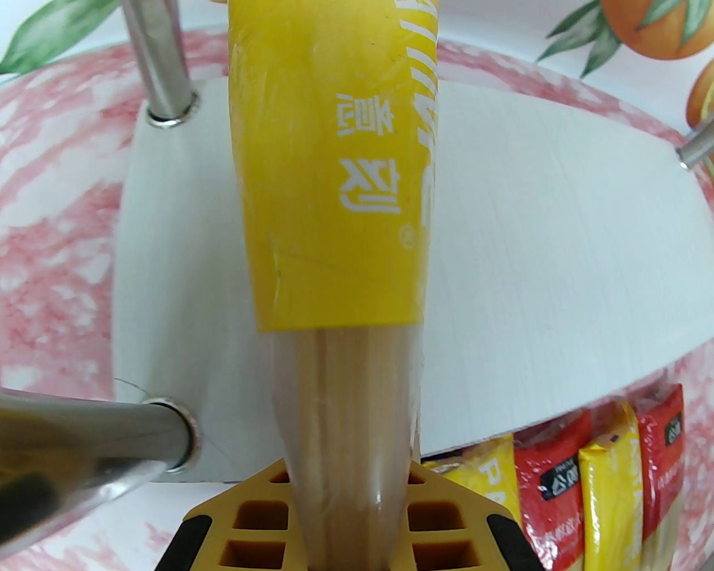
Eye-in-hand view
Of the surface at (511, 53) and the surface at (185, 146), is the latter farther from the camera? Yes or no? No.
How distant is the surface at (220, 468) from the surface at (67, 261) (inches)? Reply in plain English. They're about 7.0 in apart.
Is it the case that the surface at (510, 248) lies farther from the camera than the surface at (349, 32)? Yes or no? Yes.
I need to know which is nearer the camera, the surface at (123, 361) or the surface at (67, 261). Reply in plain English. Pretty sure it's the surface at (123, 361).
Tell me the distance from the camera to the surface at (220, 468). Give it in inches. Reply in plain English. Its depth is about 4.8 in.
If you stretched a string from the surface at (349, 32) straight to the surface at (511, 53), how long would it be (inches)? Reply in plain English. Approximately 16.6 in.
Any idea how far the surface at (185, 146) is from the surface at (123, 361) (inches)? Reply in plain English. I get 4.0 in.
